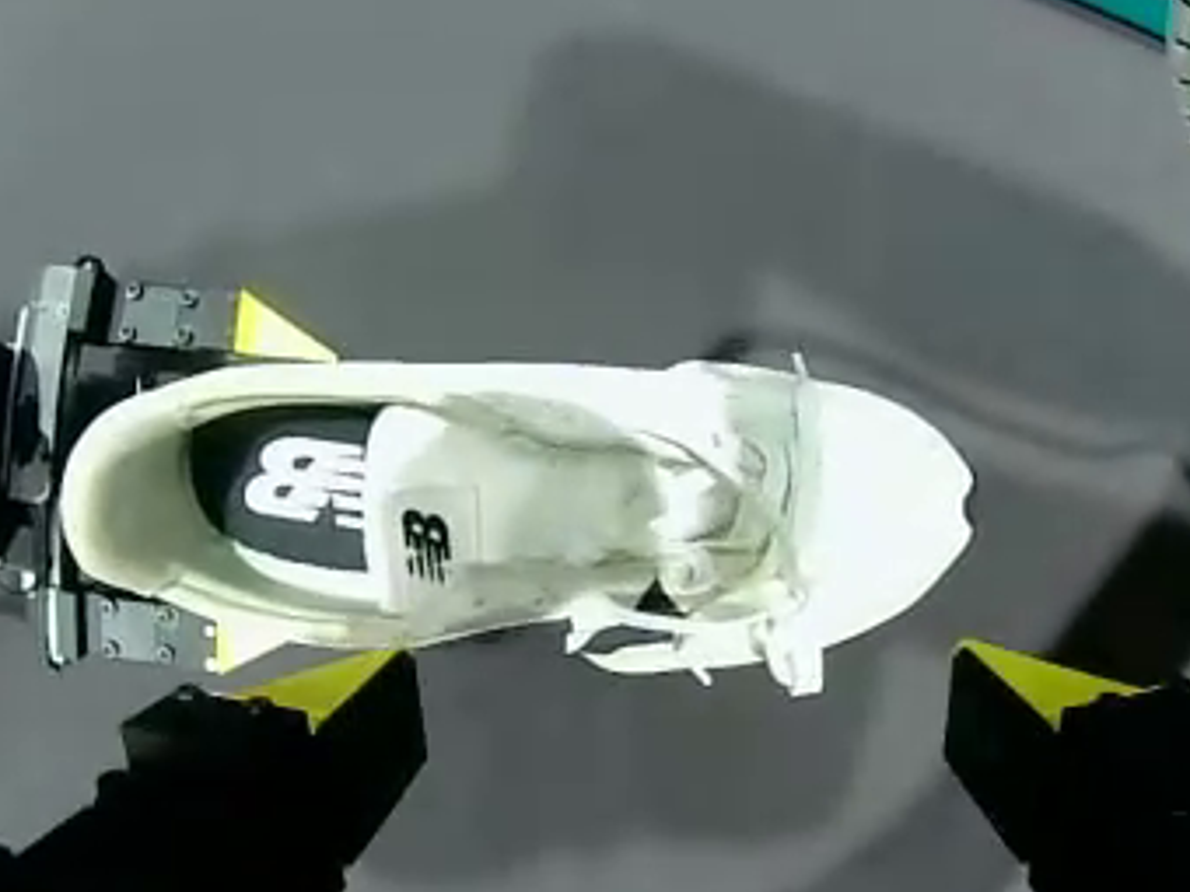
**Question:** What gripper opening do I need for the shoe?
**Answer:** 69 mm.

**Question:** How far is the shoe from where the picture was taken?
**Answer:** 190 mm.

